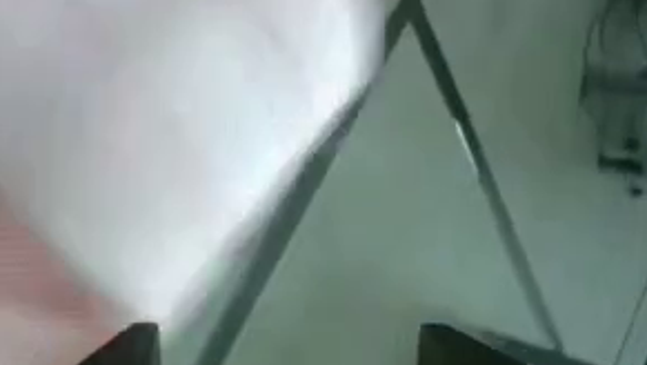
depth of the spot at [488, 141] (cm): 252.6
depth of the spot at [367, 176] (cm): 198.0
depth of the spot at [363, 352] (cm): 214.6
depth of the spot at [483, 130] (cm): 247.8
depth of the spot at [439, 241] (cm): 239.0
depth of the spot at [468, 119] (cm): 237.4
